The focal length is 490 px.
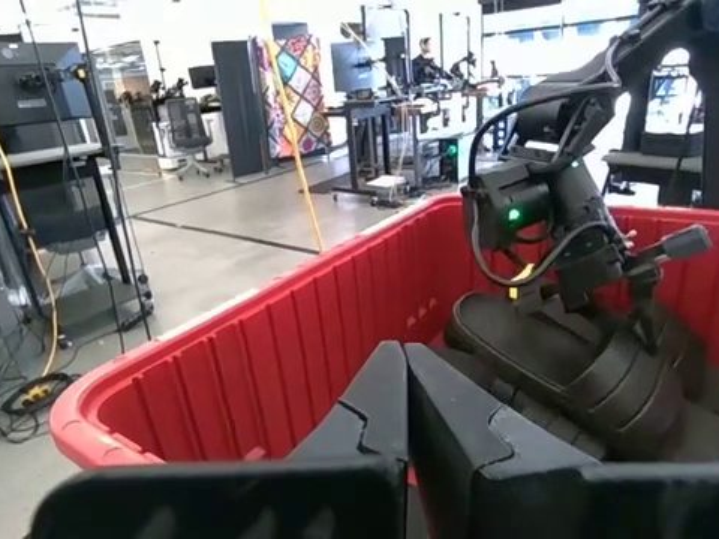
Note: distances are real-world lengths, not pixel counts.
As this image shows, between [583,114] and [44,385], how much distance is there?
2523mm

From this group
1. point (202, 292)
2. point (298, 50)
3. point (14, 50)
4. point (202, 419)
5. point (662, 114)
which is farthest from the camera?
point (298, 50)

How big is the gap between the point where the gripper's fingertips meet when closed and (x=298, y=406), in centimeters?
33.2

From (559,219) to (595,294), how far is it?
0.342 feet

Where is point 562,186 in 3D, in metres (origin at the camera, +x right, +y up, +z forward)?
(0.184, 0.075, 0.439)

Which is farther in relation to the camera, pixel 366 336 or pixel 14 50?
pixel 14 50

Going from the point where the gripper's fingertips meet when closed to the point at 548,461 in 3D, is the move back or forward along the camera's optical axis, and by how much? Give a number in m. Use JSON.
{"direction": "back", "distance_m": 0.053}

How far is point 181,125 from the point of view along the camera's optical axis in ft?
19.341

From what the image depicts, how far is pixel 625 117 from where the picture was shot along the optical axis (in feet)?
3.777

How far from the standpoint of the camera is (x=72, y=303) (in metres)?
2.771

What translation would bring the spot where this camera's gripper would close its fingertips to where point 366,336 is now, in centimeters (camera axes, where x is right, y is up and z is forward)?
(-0.3, -4.9, 39.1)

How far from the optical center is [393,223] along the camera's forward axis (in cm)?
52.7

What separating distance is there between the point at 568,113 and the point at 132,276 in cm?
279.8

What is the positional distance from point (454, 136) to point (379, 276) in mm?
4501

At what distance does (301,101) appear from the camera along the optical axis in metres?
5.832

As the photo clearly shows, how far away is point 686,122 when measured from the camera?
106.6cm

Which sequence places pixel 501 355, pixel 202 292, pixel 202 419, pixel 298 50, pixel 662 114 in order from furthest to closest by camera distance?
pixel 298 50
pixel 202 292
pixel 662 114
pixel 501 355
pixel 202 419

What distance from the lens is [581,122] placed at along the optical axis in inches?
16.69

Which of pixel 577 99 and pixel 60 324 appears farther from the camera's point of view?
pixel 60 324

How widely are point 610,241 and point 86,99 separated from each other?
7.714 feet

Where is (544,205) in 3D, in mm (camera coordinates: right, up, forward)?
(170, 59, 446)

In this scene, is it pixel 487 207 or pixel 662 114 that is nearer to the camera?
pixel 487 207

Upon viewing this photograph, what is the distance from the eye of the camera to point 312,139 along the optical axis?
599.5 cm

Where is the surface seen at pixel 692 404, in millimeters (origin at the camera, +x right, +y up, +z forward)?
(323, -131, 464)

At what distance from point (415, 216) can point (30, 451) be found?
201.5 centimetres

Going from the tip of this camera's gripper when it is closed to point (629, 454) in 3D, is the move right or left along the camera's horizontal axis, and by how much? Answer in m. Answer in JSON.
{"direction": "right", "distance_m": 0.228}

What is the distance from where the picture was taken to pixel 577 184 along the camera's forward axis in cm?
43.6
